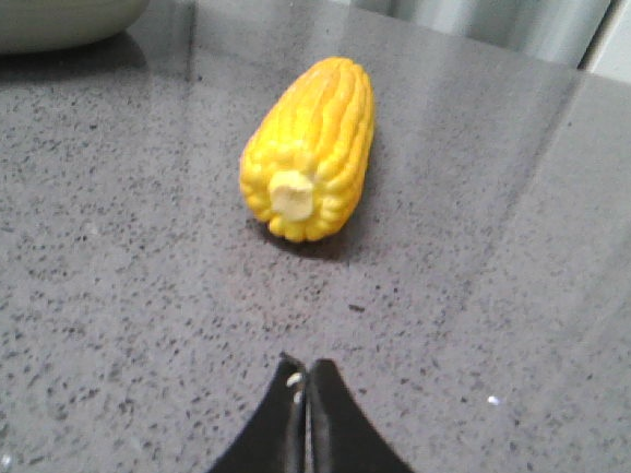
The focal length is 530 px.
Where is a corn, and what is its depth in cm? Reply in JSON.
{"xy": [304, 161], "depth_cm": 19.8}
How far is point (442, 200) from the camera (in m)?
0.286
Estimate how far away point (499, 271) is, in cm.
24.3
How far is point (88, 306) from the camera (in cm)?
17.6
